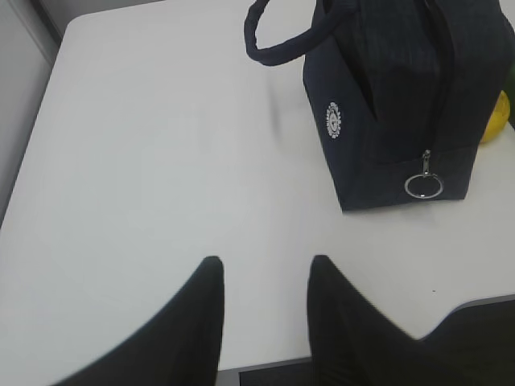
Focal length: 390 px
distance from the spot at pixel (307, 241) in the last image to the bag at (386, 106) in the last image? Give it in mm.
158 mm or so.
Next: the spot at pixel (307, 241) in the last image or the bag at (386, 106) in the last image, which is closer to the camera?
The bag at (386, 106) in the last image is closer.
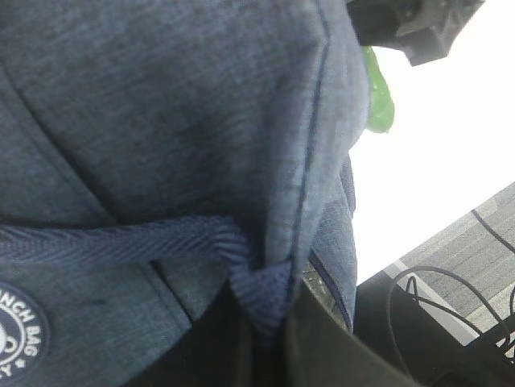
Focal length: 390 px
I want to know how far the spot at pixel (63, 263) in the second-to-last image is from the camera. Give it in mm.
The camera is 419 mm from the spot at pixel (63, 263) in the second-to-last image.
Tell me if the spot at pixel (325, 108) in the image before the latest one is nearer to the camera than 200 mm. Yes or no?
No
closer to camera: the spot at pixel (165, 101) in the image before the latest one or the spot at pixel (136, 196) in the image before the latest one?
The spot at pixel (136, 196) in the image before the latest one, it seems.
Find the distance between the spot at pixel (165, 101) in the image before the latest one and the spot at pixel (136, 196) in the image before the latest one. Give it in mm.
approx 159 mm
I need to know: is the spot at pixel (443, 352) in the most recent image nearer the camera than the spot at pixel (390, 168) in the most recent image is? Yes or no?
No
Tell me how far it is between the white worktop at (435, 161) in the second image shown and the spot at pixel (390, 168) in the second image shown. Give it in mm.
About 45 mm, straight-line.
